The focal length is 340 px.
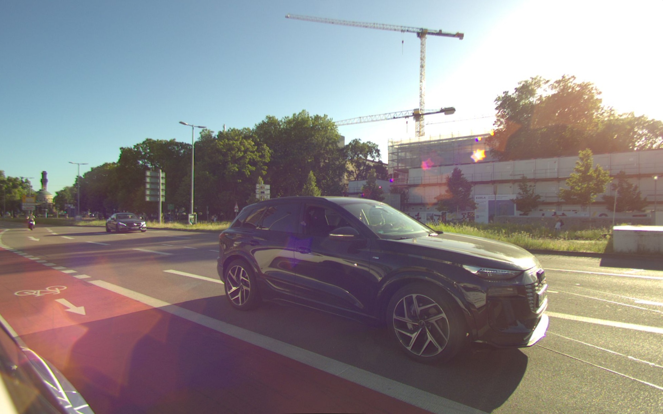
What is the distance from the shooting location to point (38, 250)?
1421cm

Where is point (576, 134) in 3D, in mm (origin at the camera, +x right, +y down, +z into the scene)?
(34826, -9689, 48057)

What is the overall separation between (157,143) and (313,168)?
112 feet

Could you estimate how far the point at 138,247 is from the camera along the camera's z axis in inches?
594

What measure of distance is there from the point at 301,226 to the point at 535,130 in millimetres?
55323

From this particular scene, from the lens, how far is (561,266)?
829 centimetres

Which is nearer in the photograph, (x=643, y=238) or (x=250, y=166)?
(x=643, y=238)

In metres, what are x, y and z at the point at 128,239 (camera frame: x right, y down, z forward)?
(-11.30, 1.88, 19.72)

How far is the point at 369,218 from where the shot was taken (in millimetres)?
4762

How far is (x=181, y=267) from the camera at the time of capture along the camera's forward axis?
9.40 meters

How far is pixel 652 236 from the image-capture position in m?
9.45

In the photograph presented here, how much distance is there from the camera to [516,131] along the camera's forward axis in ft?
181

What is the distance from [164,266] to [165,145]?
243 feet

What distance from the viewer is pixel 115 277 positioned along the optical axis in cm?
801

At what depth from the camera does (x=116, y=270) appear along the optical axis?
8.91 meters

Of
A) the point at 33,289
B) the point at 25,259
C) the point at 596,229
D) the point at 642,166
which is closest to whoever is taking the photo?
the point at 33,289

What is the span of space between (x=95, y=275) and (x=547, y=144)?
55828 mm

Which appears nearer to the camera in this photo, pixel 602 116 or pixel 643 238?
pixel 643 238

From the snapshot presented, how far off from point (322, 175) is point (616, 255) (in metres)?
70.9

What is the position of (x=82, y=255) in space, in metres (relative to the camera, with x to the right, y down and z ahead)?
(-8.84, 1.73, 12.46)

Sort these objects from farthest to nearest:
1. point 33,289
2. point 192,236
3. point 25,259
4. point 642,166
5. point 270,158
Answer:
point 270,158 > point 642,166 > point 192,236 > point 25,259 > point 33,289

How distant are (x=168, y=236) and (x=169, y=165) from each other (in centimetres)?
5831

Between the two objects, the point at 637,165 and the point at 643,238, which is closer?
the point at 643,238
